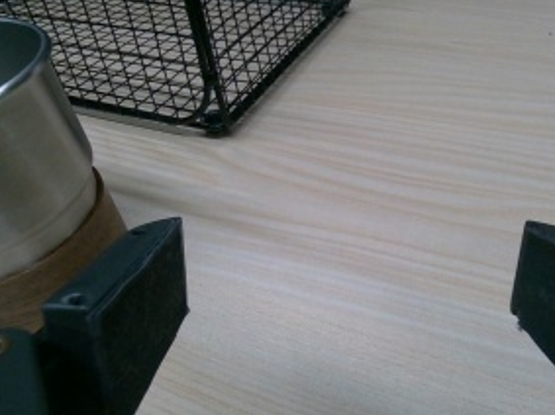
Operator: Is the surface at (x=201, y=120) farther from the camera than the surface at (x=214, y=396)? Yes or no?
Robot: yes
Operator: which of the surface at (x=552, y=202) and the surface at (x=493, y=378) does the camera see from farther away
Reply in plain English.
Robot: Between the surface at (x=552, y=202) and the surface at (x=493, y=378), the more distant from the lens is the surface at (x=552, y=202).
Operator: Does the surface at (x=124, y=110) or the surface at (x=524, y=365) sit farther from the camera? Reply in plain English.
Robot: Looking at the surface at (x=124, y=110) and the surface at (x=524, y=365), the one further back is the surface at (x=124, y=110).
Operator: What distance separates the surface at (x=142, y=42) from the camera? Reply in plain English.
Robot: From where the picture was taken, the surface at (x=142, y=42) is about 33.7 centimetres away.
